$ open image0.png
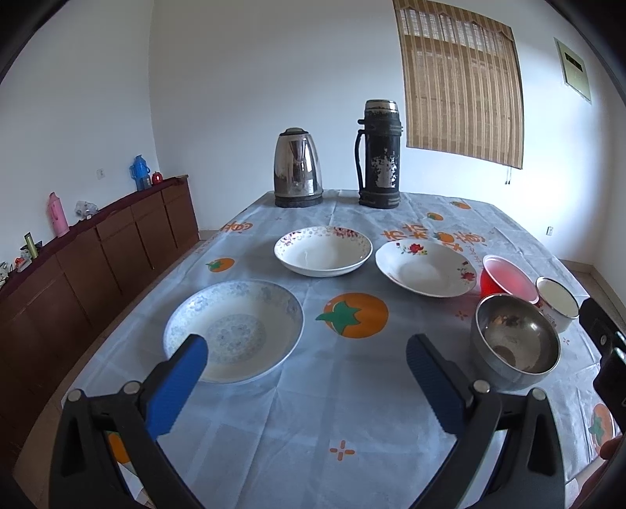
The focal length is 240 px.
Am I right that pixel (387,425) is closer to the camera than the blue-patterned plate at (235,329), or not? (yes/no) Yes
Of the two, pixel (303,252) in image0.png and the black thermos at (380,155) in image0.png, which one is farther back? The black thermos at (380,155) in image0.png, it's more distant.
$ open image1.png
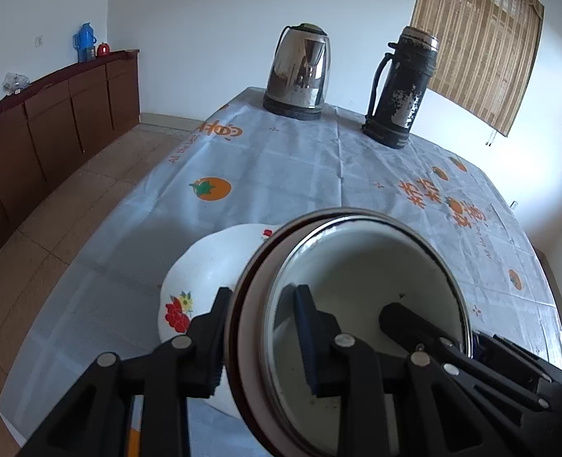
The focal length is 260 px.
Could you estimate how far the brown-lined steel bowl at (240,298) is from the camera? Roughly 8.7 centimeters from the viewpoint.
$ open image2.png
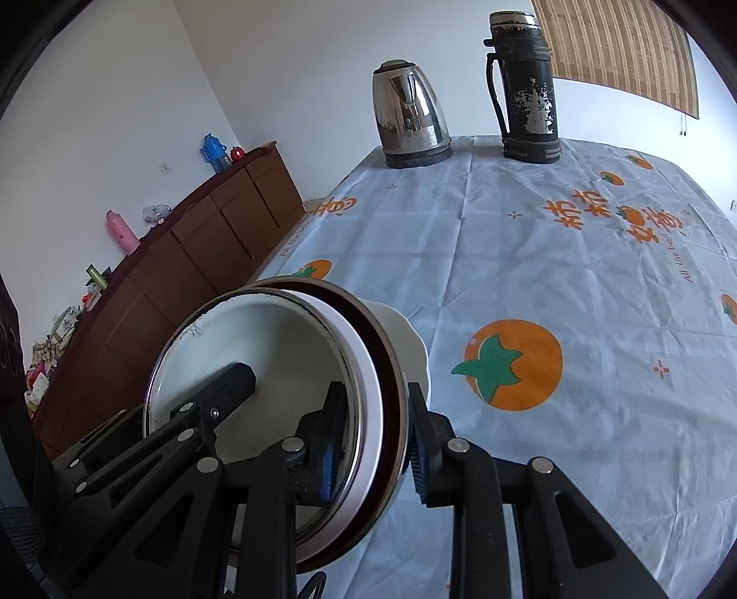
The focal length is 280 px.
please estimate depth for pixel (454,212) 38.3 centimeters from the camera.
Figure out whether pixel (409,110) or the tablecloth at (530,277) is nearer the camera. The nearer one is the tablecloth at (530,277).
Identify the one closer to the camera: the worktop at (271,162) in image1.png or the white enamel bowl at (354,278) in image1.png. The closer one is the white enamel bowl.
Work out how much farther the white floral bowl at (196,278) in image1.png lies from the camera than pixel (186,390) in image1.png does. 14.0 centimeters farther.
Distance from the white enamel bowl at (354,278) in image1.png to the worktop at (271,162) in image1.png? It comes to 32.1 centimeters.
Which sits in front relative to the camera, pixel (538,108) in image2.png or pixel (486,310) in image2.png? Looks like pixel (486,310) in image2.png.
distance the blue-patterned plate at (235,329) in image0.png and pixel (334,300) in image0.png approx 14.6 centimeters
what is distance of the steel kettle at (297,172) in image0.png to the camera About 68.9 centimeters from the camera.
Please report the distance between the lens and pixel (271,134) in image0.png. Around 183.5 centimeters.
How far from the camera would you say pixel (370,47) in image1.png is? About 137.0 centimeters from the camera.
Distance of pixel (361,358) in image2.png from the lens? Roughly 8.9 centimeters.
